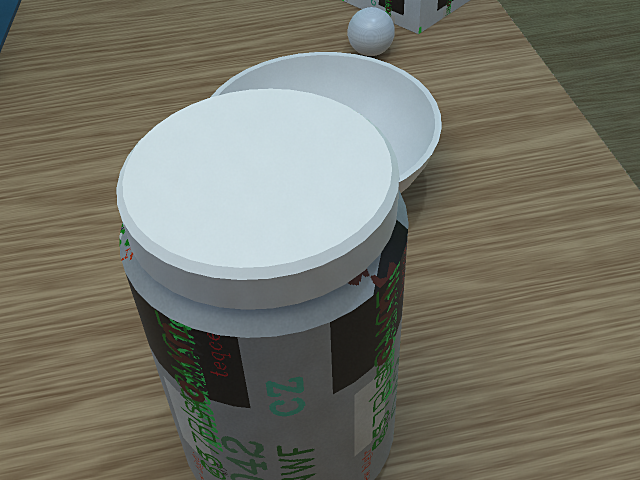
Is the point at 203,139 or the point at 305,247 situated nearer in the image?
the point at 305,247

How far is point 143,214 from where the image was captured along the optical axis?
0.629 ft

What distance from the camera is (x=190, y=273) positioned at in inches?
7.12

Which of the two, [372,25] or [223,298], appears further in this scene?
[372,25]

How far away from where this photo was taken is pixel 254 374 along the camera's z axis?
0.658 feet

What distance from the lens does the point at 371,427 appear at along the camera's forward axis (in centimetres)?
24.6

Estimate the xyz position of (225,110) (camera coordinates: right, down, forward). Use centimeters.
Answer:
(-2.7, -3.7, 22.0)

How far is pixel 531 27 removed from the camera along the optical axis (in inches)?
71.34

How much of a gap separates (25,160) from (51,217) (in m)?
0.05

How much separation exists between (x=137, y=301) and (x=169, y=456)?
4.21 inches

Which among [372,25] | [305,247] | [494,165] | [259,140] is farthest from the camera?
[372,25]

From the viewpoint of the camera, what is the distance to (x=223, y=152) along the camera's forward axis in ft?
0.68

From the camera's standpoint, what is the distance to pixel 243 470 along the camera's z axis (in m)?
0.24

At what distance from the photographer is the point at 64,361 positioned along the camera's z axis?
0.32m

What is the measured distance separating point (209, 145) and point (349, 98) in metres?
0.22

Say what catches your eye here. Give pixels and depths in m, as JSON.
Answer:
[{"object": "jar", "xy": [270, 282], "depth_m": 0.179}]

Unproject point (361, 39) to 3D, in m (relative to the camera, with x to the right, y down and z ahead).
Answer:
(0.025, -0.119, 0.456)

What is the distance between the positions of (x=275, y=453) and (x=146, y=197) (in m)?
0.09
